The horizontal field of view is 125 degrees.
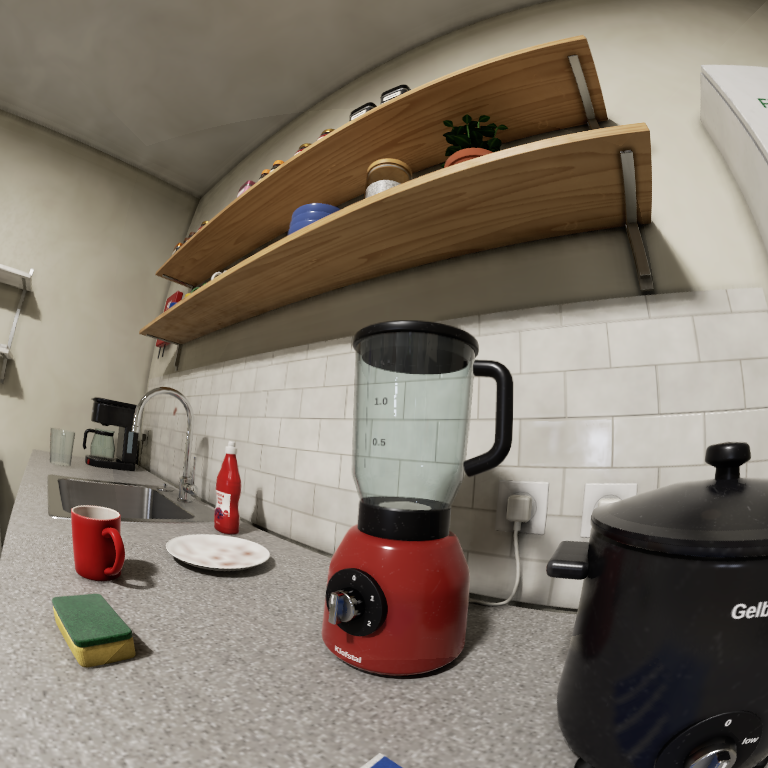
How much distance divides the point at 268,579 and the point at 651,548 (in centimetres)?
55.1

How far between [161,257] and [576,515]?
93.66 inches

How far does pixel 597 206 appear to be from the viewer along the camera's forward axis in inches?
17.56

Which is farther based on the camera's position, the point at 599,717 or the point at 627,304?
the point at 627,304

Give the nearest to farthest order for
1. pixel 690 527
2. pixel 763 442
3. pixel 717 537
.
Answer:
pixel 717 537, pixel 690 527, pixel 763 442

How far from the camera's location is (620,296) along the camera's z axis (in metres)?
0.471

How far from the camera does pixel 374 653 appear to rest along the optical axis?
10.61 inches

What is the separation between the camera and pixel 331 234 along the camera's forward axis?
627mm

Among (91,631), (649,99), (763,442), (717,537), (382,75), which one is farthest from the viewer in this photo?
(382,75)

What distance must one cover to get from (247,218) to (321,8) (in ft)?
3.144

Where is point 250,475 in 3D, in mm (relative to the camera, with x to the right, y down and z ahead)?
(-377, 258, 922)

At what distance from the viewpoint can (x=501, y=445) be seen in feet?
1.047

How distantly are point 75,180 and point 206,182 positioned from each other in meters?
0.890

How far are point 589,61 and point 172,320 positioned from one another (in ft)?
4.770

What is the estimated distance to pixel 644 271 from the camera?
433 millimetres

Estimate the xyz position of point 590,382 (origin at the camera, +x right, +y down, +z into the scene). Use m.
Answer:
(0.317, -0.002, 0.476)

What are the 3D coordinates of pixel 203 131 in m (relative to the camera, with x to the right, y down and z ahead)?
(-0.992, -1.388, 1.404)

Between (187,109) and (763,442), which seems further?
(187,109)

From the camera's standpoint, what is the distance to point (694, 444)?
359mm

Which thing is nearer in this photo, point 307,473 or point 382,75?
point 307,473

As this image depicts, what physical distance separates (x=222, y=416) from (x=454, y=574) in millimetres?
979

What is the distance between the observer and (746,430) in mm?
308

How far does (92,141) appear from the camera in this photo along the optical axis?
1243 millimetres
